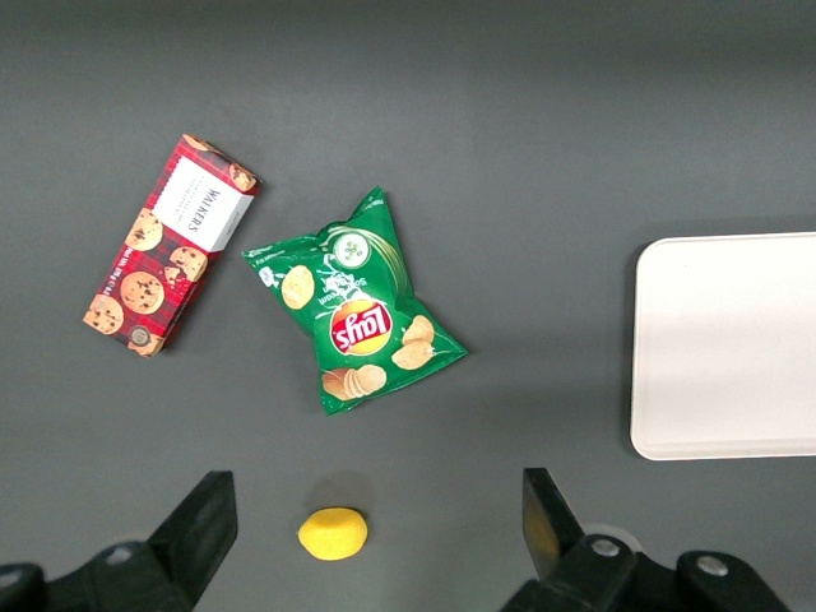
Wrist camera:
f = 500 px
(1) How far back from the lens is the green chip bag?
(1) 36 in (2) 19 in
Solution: 2
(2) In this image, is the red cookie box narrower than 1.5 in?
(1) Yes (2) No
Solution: 2
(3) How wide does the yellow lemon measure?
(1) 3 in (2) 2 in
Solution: 1
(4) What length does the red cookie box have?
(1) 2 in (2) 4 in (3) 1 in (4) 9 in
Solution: 4
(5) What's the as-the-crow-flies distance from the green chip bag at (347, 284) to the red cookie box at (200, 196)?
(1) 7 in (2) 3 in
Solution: 1
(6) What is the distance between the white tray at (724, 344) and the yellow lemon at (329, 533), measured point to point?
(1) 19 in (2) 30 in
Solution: 1
